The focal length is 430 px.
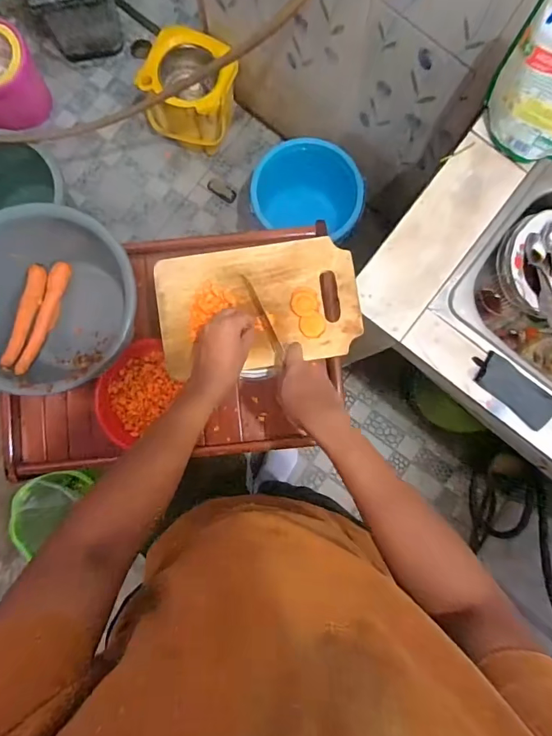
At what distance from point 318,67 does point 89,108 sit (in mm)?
895

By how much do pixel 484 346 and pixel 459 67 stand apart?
21.23 inches

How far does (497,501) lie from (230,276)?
1.261 meters

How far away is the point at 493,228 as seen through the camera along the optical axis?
31.16 inches

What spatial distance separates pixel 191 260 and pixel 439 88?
2.240 ft

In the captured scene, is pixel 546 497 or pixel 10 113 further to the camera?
pixel 10 113

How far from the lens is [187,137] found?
4.732 ft

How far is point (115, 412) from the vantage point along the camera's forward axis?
2.554 feet

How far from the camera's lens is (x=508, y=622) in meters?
0.364

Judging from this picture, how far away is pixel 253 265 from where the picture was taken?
64.1 cm

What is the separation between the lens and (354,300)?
0.650m

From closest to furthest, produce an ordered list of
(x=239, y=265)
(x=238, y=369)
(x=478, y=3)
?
(x=238, y=369), (x=239, y=265), (x=478, y=3)

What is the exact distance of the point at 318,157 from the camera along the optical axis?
1174 mm

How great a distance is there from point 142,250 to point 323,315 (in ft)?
1.283

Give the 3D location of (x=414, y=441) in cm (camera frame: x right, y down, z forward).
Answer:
(46.3, 24.5, 144.7)

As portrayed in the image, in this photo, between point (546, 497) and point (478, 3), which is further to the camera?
point (546, 497)

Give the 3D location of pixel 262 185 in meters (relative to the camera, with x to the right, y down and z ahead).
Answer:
(-0.037, -0.512, 1.212)

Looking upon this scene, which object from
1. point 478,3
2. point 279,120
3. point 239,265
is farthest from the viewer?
point 279,120

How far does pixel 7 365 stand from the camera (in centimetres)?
71.9

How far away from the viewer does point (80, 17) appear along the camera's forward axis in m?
1.398

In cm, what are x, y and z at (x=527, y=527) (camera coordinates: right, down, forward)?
(72.2, 45.8, 124.1)

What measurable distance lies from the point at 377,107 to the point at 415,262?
1.789 ft
